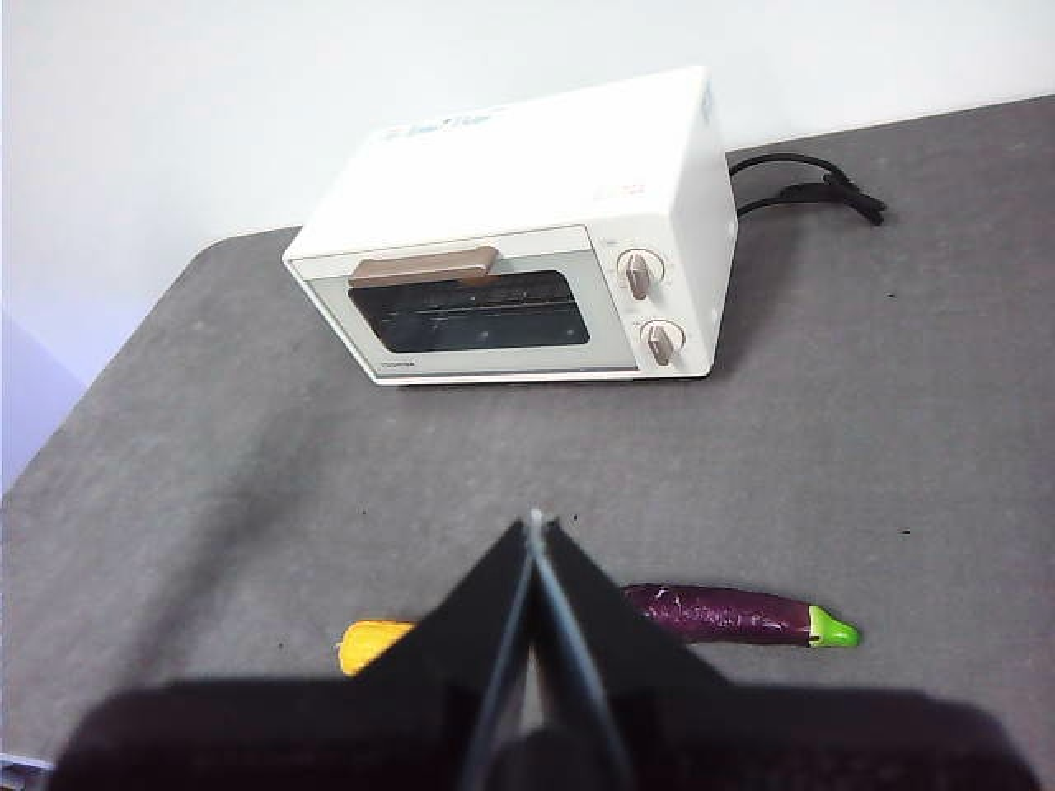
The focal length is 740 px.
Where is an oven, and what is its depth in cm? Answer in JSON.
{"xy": [528, 248], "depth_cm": 57.7}
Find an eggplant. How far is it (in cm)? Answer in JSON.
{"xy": [734, 615], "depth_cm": 48.8}
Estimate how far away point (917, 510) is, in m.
0.529
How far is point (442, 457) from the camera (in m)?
0.716
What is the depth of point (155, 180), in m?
1.107
